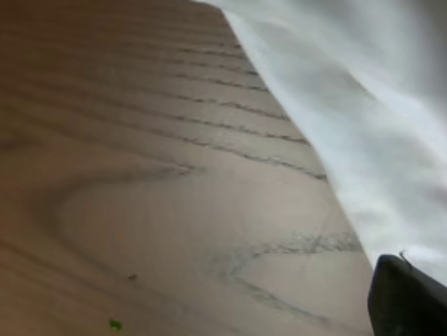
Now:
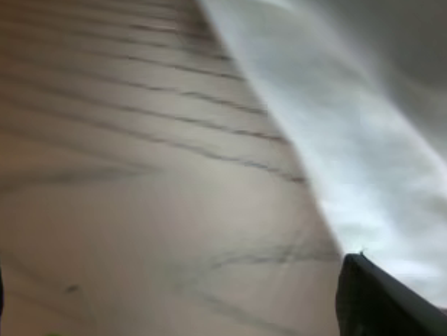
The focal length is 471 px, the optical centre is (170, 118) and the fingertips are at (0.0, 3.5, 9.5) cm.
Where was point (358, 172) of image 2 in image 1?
[367, 167]
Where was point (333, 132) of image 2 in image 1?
[343, 132]
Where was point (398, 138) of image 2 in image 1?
[399, 136]
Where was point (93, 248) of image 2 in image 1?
[149, 240]
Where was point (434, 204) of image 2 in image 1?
[435, 194]
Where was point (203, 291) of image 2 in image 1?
[244, 280]
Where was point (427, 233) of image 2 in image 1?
[432, 220]
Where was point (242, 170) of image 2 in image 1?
[273, 168]
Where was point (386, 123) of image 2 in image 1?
[389, 124]
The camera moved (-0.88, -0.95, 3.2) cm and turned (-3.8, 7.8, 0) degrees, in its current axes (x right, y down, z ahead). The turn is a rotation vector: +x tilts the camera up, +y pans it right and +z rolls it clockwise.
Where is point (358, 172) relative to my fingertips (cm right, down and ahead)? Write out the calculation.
Match in image 1: (367, 167)
Lens distortion: small
Without the rotation = (367, 167) rotated by (3.8, -7.8, 0) degrees = (295, 134)
Shift in x = 295 − 358 = -63 px
Pixels from centre = 295 − 170 = 125 px
Depth = (focal length × move right − pixels from centre × move ahead) ÷ shift = (471 × (-0.88) − 125 × 3.2) ÷ (-63) = (-414.48 − 400) ÷ (-63) = -814.48 ÷ (-63) = 12.9 cm
Right of the camera = (x − centre x) × depth ÷ focal length = (358 − 170) × 12.9 ÷ 471 = 5.1 cm
Down from the camera = (y − centre y) × depth ÷ focal length = (172 − 118) × 12.9 ÷ 471 = 1.5 cm
Offset = (right, down, depth) − fingertips = (5.1, 1.5, 12.9) − (0.0, 3.5, 9.5) = (5.1, -2.0, 3.4) cm
If I closed now, would that point be between the fingertips? no
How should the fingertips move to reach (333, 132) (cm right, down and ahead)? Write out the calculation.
Match in image 1: (343, 132)
Lens distortion: small
Without the rotation = (343, 132) rotated by (3.8, -7.8, 0) degrees = (273, 101)
Shift in x = 273 − 333 = -60 px
Pixels from centre = 273 − 170 = 103 px
Depth = (focal length × move right − pixels from centre × move ahead) ÷ shift = (471 × (-0.88) − 103 × 3.2) ÷ (-60) = (-414.48 − 329.6) ÷ (-60) = -744.08 ÷ (-60) = 12.4 cm
Right of the camera = (x − centre x) × depth ÷ focal length = (333 − 170) × 12.4 ÷ 471 = 4.3 cm
Down from the camera = (y − centre y) × depth ÷ focal length = (132 − 118) × 12.4 ÷ 471 = 0.4 cm
Offset = (right, down, depth) − fingertips = (4.3, 0.4, 12.4) − (0.0, 3.5, 9.5) = (4.3, -3.1, 2.9) cm
If I closed now, would that point be between the fingertips? no
